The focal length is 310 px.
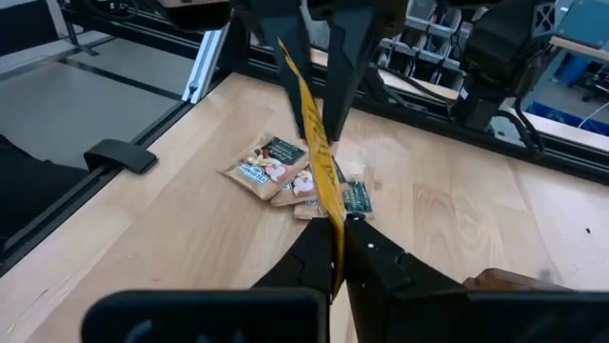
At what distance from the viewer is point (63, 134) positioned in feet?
4.63

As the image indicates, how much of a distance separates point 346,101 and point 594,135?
0.65 meters

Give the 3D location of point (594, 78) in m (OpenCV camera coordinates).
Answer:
(2.980, -0.973, 3.162)

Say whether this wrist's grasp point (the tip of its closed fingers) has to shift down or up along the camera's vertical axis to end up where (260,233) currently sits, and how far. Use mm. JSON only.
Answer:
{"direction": "down", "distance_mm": 33}

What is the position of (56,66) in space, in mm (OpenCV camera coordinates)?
(-1491, -637, 1825)

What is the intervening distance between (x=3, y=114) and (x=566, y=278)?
6.744 ft

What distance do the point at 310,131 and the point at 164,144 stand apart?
246 mm

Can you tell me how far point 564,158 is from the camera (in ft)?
1.42

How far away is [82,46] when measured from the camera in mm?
2050

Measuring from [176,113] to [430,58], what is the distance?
6.025 feet

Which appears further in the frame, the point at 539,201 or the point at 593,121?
the point at 593,121

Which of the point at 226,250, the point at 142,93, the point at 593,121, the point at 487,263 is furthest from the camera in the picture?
the point at 593,121

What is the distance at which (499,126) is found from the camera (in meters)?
0.44

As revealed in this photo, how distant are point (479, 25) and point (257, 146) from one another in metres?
0.31

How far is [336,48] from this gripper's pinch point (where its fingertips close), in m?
0.07

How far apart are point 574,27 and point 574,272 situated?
1.90 m

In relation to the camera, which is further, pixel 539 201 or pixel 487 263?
pixel 539 201

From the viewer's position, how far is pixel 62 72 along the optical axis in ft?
5.83

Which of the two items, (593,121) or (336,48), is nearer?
(336,48)

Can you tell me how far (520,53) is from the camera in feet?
1.15

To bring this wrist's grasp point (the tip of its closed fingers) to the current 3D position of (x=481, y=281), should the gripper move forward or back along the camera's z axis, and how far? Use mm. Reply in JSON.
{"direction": "forward", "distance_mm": 92}

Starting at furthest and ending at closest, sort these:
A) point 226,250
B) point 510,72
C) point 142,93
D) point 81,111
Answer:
1. point 142,93
2. point 81,111
3. point 510,72
4. point 226,250

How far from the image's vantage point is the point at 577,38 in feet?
5.23

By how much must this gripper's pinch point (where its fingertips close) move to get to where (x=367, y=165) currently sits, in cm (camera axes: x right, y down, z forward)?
(6.1, -2.7, 25.0)

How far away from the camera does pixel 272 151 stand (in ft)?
1.06

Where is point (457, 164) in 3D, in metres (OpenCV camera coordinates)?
(0.196, -0.011, 0.399)

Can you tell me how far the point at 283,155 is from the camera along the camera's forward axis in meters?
0.32
